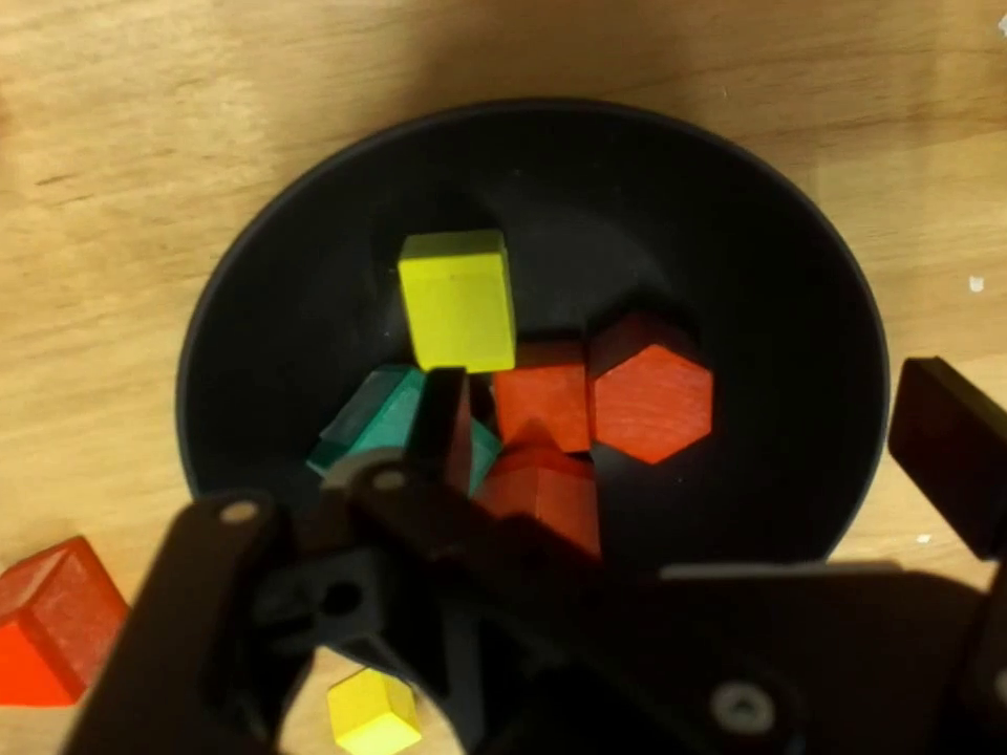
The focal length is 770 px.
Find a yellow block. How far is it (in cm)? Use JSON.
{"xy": [451, 263], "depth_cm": 20.0}
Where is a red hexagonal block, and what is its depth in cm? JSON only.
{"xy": [651, 384], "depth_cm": 21.9}
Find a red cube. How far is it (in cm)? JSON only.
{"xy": [27, 648], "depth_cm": 23.6}
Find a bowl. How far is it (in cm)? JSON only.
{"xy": [657, 223], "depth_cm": 21.9}
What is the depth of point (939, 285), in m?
0.234
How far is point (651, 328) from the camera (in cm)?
22.3
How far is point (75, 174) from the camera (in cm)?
21.1
